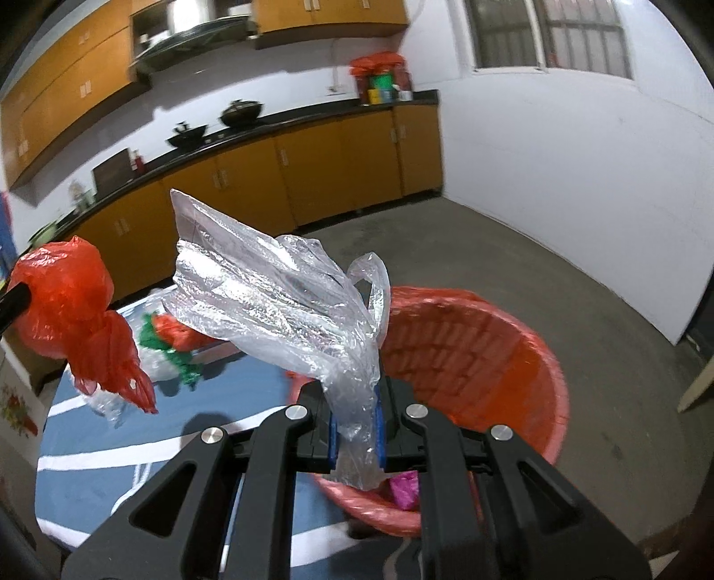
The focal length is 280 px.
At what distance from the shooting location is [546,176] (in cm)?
108.5

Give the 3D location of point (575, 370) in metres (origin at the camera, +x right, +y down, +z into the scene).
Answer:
(0.742, 0.273, 0.684)

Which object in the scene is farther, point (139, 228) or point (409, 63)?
point (409, 63)

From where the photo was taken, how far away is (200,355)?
0.325 meters

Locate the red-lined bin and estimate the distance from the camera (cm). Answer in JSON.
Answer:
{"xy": [491, 357], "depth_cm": 32.4}

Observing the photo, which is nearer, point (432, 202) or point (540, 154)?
point (540, 154)

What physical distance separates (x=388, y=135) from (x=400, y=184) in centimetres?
37.5

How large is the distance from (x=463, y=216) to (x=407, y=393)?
73.14 inches

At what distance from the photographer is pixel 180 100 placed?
54.95 inches

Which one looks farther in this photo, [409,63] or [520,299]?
[409,63]

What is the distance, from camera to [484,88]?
3.817 feet

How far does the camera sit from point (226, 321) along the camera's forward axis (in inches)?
4.03

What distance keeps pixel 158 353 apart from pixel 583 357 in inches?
45.58

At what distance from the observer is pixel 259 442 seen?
0.205ft

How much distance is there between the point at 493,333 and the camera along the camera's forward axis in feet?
1.024

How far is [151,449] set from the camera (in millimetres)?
207

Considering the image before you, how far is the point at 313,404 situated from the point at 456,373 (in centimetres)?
35.2

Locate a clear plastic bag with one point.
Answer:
(277,302)

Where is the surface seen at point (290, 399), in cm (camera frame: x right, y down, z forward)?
(-6.5, 10.7, 25.1)
